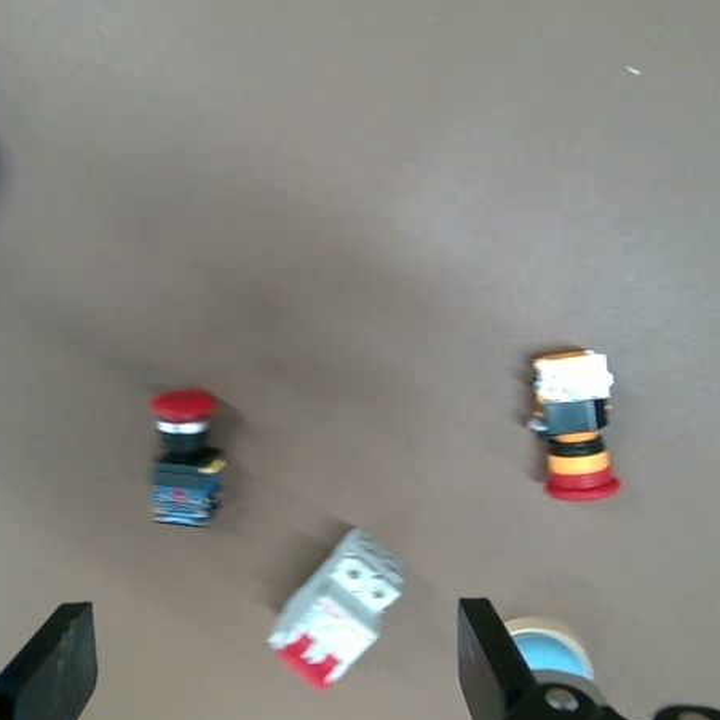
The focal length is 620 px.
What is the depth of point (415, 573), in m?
0.38
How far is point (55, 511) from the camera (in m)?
0.42
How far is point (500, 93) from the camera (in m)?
0.32
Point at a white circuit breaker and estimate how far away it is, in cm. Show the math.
Location: (329, 623)
Opposite edges: (291, 666), (390, 554)
Span in the image = sqrt((390 - 291)**2 + (666 - 554)**2) = 149 px
Actual span ~ 8.6 cm
Depth = focal length * actual span / span in the image = 620 * 8.6 / 149 = 35.8 cm
